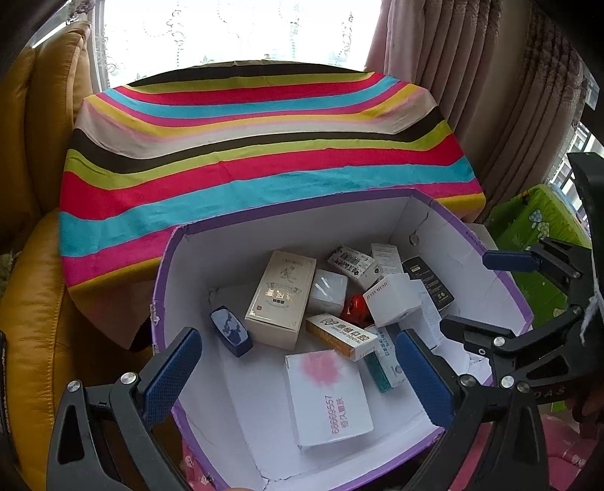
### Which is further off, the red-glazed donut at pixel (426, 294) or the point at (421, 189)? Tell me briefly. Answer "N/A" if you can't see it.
N/A

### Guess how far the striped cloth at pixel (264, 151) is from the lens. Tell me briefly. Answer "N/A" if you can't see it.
Approximately 345 mm.

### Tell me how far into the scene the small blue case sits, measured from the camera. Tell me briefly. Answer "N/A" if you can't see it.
Approximately 206 mm.

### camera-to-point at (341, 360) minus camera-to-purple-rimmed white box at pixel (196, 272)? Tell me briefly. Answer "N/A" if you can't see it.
Estimated -35 mm.

